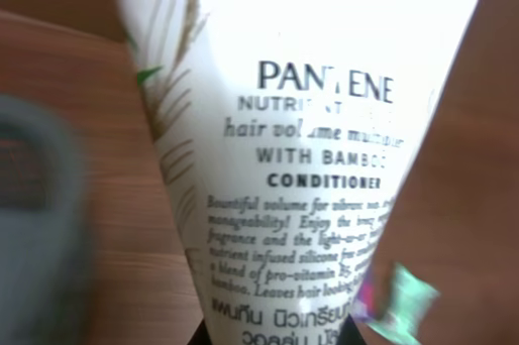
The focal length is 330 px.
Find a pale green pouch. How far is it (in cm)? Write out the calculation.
Pixel: (413, 296)
Endpoints: (392, 342), (422, 281)
Size in the image = √((422 − 392)² + (342 − 281)²) = 68 px
Physical size ≈ 12.3 cm
Depth = focal length × physical size ÷ size in the image = 330 × 12.3 ÷ 68 = 59.7 cm
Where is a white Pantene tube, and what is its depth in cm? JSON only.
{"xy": [292, 85], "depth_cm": 6.9}
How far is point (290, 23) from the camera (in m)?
0.07
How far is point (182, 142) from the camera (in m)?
0.07
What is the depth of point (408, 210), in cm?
64.7
